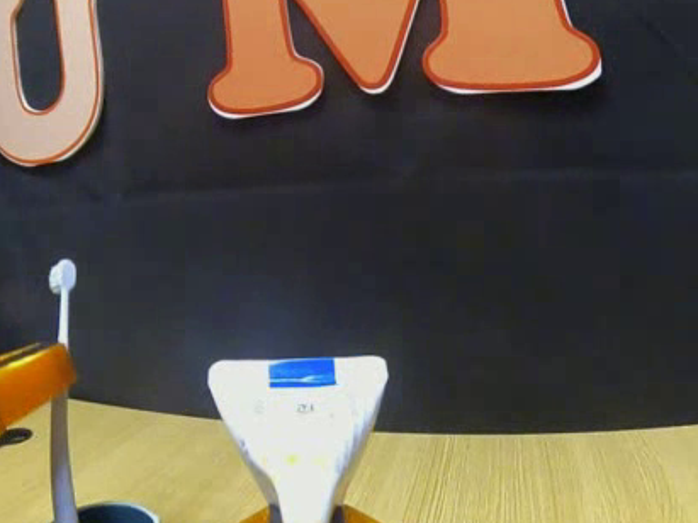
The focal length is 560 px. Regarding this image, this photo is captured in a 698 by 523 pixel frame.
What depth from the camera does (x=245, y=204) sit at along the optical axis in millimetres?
524

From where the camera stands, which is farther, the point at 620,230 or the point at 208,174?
the point at 208,174

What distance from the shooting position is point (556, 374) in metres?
0.489

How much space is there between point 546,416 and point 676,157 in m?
0.310

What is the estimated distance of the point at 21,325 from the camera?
672 millimetres

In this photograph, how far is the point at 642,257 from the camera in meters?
0.433

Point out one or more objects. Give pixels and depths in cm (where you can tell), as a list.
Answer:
- white toothpaste tube (299, 425): 14.2 cm
- toothbrush (60, 416)

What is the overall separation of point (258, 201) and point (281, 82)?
132 mm

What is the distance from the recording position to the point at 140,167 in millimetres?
549

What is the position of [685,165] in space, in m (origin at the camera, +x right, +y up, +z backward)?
(0.292, 0.095, -0.398)

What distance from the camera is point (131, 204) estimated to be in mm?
566

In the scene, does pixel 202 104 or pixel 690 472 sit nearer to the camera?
pixel 690 472

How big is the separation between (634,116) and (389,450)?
16.76 inches

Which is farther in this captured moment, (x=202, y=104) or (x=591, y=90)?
(x=202, y=104)

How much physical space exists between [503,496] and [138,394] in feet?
1.531

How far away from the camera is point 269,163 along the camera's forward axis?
19.87 inches

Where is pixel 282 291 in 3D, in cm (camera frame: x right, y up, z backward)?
(-6.6, -3.4, -54.1)

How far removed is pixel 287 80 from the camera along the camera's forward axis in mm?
469
